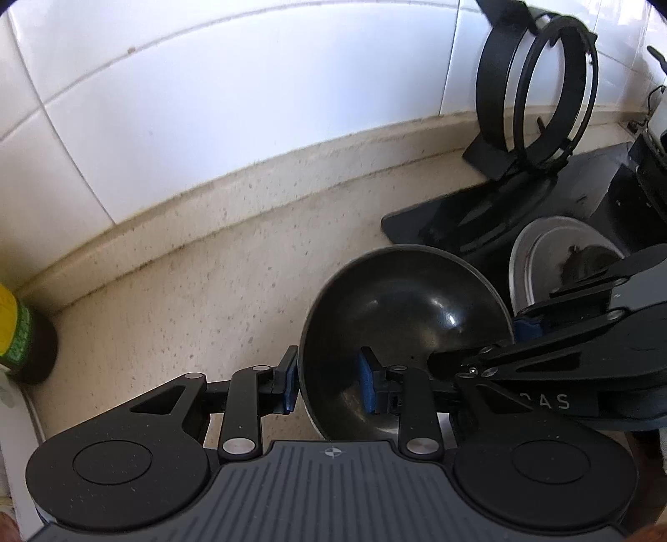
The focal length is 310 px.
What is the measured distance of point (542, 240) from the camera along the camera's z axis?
0.234 m

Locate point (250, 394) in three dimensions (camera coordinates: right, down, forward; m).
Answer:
(-0.023, 0.033, 0.084)

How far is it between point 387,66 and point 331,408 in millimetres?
253

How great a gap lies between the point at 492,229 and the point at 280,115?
0.667 feet

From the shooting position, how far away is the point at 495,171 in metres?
0.279

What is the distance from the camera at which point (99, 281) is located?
22.7 centimetres

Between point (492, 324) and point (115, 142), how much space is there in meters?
0.261

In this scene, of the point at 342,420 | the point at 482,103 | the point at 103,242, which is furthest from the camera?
the point at 482,103

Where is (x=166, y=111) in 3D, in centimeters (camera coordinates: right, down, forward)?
(-11.1, -11.3, 17.0)

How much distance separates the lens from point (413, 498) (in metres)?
0.046

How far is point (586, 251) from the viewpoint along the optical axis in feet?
0.651

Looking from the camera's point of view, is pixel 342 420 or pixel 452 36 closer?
pixel 342 420

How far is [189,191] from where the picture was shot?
0.230 metres

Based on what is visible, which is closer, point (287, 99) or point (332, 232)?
point (287, 99)

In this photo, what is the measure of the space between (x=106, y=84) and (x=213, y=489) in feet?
0.711

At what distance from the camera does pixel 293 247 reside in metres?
0.249

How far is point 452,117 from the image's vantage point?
286 mm

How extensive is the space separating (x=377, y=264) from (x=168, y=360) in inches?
6.34

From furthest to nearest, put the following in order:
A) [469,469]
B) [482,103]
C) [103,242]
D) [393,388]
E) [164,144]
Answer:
[482,103], [103,242], [164,144], [393,388], [469,469]

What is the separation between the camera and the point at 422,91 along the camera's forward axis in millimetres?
251

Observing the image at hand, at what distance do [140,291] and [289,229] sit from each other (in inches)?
5.48

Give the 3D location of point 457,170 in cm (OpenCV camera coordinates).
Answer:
(13.4, -11.3, 29.8)

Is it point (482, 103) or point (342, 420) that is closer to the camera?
point (342, 420)
